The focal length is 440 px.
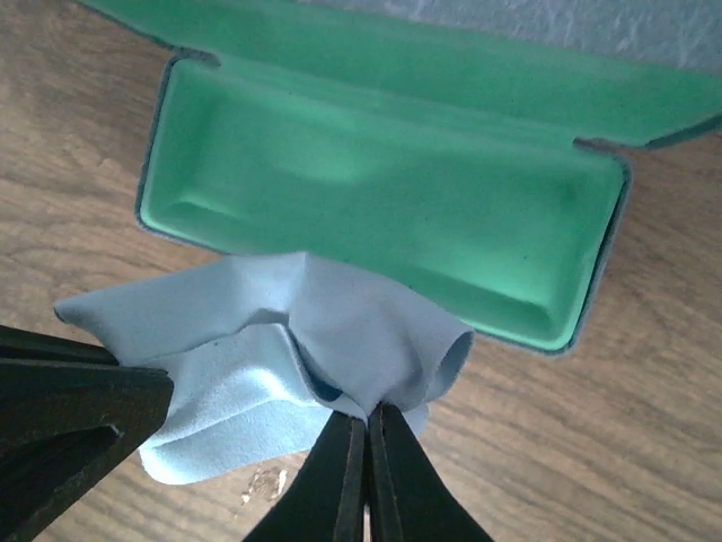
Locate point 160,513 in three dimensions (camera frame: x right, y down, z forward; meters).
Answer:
(-0.087, 0.106, 0.191)

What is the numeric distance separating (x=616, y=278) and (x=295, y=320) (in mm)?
115

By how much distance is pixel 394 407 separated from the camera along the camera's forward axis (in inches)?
3.55

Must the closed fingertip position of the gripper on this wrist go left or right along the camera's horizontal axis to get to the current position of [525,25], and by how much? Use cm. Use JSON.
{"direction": "right", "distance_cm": 2.6}

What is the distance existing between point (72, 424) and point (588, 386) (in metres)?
0.154

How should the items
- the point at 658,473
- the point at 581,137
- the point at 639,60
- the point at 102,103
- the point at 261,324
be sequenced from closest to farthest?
the point at 639,60, the point at 261,324, the point at 581,137, the point at 658,473, the point at 102,103

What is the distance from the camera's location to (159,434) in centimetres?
11.3

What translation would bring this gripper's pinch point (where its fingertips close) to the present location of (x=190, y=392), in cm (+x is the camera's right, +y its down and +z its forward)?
(-4.4, -0.4, 1.5)

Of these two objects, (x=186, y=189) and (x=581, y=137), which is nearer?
(x=581, y=137)

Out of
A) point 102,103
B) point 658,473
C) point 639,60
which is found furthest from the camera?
point 102,103

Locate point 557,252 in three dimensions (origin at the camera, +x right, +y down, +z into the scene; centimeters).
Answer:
(6.9, -0.6, 15.1)

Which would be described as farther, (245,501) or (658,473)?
(245,501)

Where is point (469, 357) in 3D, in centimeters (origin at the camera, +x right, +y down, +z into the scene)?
(4.1, 3.2, 16.1)

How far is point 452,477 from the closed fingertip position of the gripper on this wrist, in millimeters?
90

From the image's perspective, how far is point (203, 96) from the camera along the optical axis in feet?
0.544

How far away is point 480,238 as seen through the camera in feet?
0.515

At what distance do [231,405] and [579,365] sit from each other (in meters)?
0.118

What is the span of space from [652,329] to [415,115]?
10.9 cm

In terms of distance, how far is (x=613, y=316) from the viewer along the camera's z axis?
151 millimetres

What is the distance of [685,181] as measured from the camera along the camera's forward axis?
0.472ft

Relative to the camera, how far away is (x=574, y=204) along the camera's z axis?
0.486 ft

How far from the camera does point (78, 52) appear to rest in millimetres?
181

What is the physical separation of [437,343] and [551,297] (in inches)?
3.26

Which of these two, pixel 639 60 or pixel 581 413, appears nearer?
pixel 639 60

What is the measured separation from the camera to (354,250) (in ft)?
0.544

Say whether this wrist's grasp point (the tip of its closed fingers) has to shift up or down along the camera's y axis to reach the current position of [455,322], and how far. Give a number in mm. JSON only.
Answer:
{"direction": "up", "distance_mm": 24}

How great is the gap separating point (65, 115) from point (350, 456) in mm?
193
